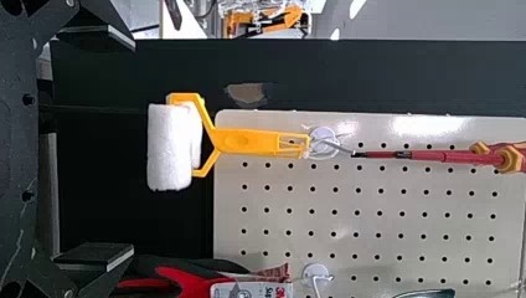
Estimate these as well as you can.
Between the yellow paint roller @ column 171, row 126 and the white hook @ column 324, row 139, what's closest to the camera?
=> It's the yellow paint roller.
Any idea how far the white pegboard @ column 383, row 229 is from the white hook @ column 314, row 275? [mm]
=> Best guess: 108 mm.
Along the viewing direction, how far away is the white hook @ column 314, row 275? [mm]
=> Roughly 348 mm from the viewpoint.
